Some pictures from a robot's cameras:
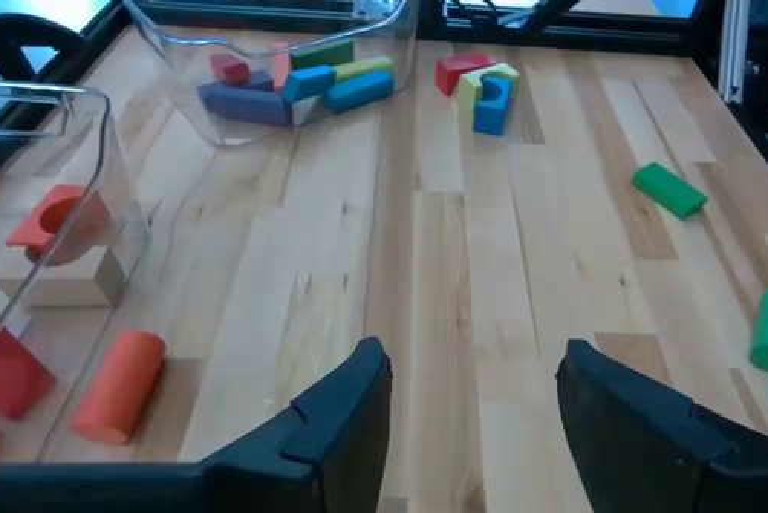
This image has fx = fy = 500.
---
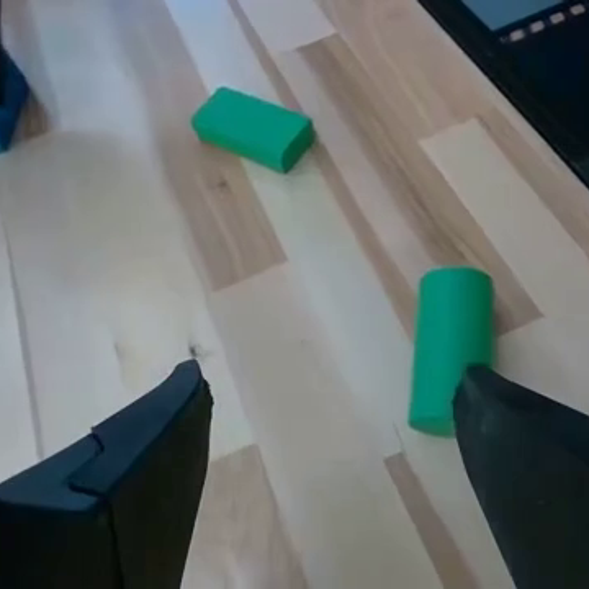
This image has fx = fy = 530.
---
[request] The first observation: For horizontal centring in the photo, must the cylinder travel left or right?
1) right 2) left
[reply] 1)
